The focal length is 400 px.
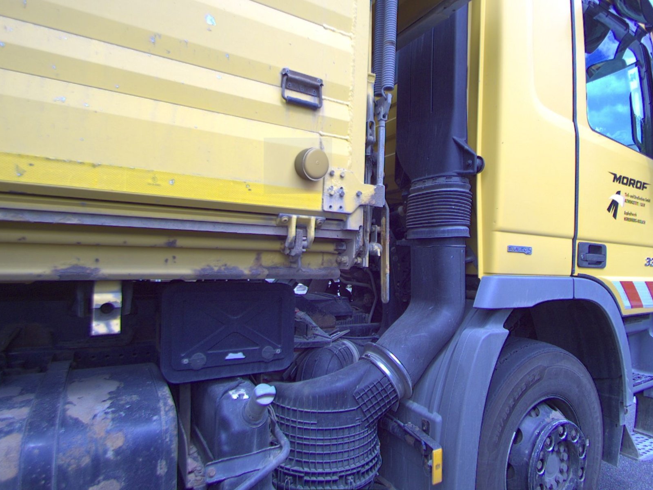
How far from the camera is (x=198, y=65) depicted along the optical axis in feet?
3.55

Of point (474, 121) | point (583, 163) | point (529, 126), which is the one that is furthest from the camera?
point (583, 163)

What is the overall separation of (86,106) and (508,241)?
159cm

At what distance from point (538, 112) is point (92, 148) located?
1.57 metres

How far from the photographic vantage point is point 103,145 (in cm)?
121

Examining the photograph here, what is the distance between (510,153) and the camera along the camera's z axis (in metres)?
1.43

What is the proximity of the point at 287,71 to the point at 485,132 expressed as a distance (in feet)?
3.01

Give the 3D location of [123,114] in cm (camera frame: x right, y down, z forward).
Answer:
(-61, -37, 123)

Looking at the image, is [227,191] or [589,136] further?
[589,136]

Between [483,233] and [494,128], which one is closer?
[483,233]

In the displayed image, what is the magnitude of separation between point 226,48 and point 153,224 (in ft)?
1.60

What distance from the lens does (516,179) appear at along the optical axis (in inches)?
61.1

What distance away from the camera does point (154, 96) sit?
1.29m

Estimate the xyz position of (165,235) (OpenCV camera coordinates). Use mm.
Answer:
(-406, -23, 1033)

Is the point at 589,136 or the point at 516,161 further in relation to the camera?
the point at 589,136

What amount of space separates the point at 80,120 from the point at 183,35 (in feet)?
1.34

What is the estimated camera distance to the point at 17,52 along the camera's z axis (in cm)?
107

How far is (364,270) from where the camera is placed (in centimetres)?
261

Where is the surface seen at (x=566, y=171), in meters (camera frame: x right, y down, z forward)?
(1.06, -0.31, 1.75)

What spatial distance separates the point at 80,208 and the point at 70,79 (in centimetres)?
34

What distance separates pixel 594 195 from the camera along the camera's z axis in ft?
6.37

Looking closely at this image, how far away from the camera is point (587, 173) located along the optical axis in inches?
75.2

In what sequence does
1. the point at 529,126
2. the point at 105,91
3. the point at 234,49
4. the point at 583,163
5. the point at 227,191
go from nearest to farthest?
the point at 234,49
the point at 105,91
the point at 227,191
the point at 529,126
the point at 583,163
